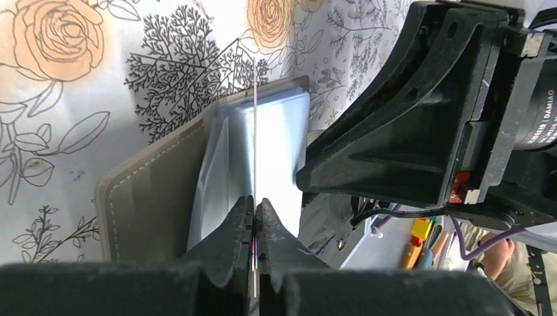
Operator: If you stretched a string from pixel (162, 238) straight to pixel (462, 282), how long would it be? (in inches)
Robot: Around 6 in, point to point.
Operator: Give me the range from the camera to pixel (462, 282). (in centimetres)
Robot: Maybe 3 cm.
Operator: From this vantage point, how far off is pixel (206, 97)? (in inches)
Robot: The depth is 6 in.
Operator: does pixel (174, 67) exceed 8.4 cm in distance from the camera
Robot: yes
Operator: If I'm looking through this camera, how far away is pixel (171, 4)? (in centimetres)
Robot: Close to 13 cm.
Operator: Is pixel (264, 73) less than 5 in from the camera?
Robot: no
